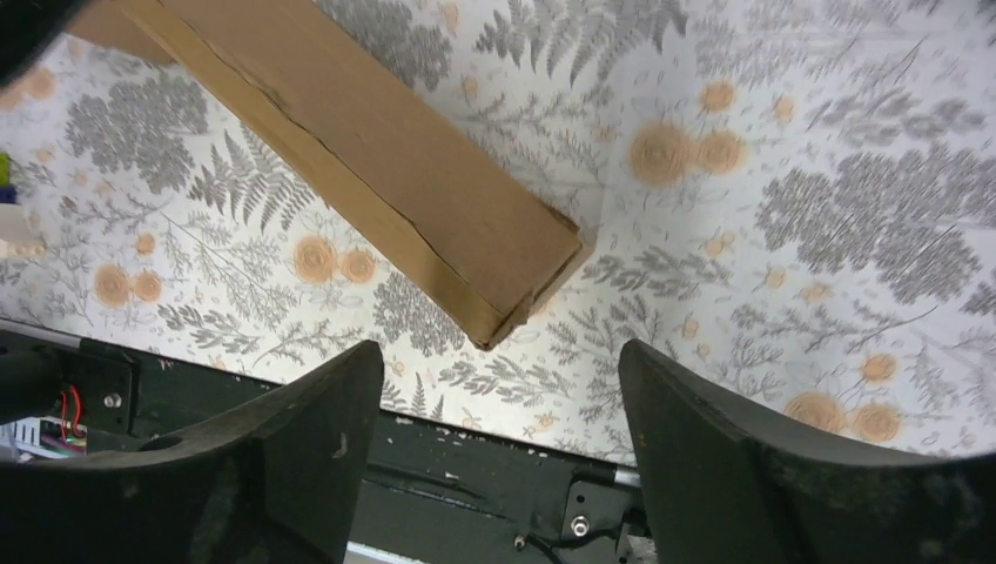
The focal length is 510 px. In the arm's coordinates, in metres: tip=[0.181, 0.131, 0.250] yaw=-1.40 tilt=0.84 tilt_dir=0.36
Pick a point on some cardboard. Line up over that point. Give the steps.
Cardboard: pixel (468, 234)
Going straight down, the gripper lands at: (569, 293)
Gap right in the picture ≈ -0.023 m
Gap up in the picture ≈ 0.036 m
Picture right, in the arm's axes = (cos(yaw), sin(yaw)) = (cos(-1.40), sin(-1.40)) = (0.170, -0.985)
Picture up, in the arm's axes = (-sin(yaw), cos(yaw)) = (0.985, 0.170)
Move = gap right × picture right + gap up × picture up = -0.023 × (0.170, -0.985) + 0.036 × (0.985, 0.170) = (0.032, 0.029) m
Goal = tip + move = (0.181, 0.131) + (0.032, 0.029) = (0.213, 0.160) m
Length of the move = √(0.032² + 0.029²) = 0.043 m
Already lined up (within 0.02 m)? 0.043 ≥ 0.02, so no
